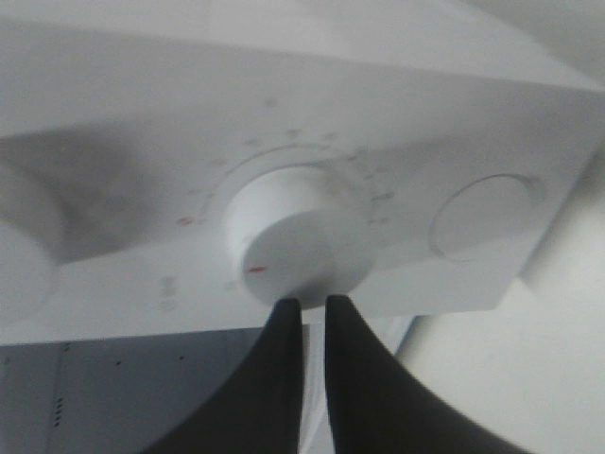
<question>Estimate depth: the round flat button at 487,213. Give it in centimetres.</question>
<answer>Roughly 14.7cm</answer>
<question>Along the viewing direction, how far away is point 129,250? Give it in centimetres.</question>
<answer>Roughly 12.1cm</answer>
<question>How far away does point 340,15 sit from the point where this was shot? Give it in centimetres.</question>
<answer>Roughly 13.7cm</answer>
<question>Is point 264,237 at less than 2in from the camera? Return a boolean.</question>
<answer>False</answer>
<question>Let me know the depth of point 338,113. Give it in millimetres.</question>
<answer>Roughly 112mm</answer>
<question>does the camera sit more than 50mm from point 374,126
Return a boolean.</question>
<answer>True</answer>
